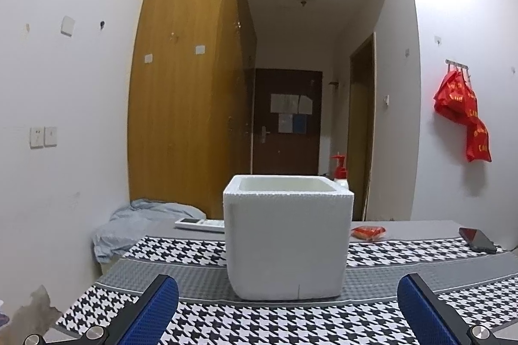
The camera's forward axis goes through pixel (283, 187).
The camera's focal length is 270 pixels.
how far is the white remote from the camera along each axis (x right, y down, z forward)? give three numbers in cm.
(-17.5, 6.9, 64.2)
